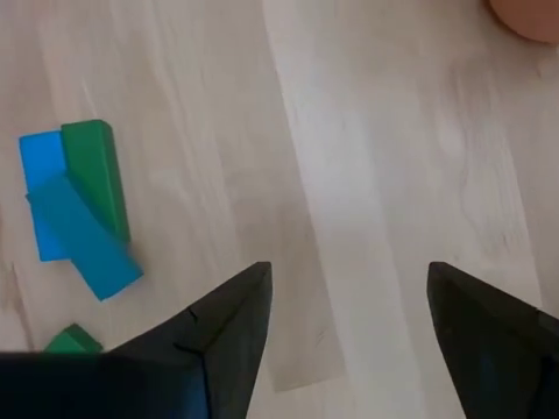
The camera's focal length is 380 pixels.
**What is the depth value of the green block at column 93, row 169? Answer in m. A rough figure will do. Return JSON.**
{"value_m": 0.23}

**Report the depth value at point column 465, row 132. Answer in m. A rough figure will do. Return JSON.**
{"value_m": 0.24}

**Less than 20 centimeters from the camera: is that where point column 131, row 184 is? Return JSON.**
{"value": false}

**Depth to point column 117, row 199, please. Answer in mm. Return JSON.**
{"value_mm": 235}

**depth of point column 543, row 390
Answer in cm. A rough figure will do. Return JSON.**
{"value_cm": 6}

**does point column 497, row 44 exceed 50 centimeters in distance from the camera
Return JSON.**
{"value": false}

